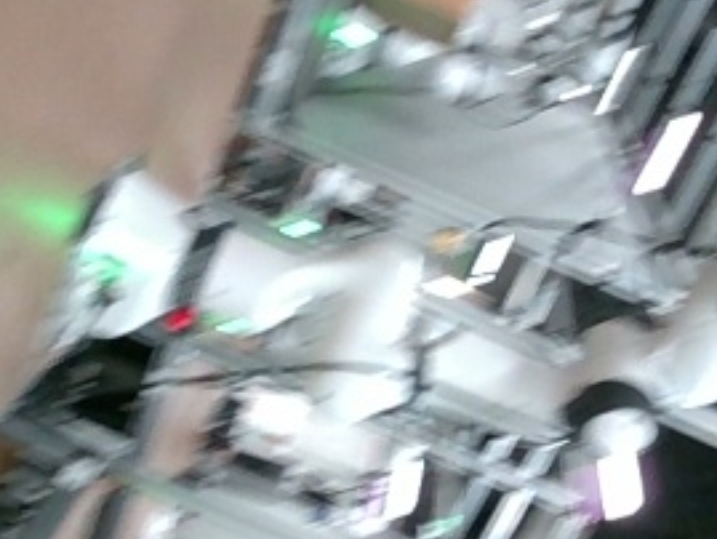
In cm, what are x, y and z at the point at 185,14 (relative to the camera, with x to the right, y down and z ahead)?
(-21.8, -32.0, 132.6)

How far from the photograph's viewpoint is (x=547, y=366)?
1437 mm

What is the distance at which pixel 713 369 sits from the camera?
1300mm

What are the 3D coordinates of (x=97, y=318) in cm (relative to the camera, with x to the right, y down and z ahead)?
(-33.4, 6.4, 133.2)

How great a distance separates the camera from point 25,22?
2.708 ft

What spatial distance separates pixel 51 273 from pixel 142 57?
0.891 feet

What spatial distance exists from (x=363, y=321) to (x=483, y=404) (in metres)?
0.219

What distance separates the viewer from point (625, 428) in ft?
4.377

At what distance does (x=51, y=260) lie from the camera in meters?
1.180

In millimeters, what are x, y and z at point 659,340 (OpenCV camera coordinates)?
(395, 93, 1338)

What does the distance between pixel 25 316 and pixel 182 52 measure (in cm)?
44.6

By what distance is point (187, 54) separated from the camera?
56.52 inches

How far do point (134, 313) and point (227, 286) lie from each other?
125 mm

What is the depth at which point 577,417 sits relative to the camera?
1.351 m

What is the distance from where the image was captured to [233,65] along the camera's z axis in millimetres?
1832

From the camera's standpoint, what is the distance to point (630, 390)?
4.378 feet
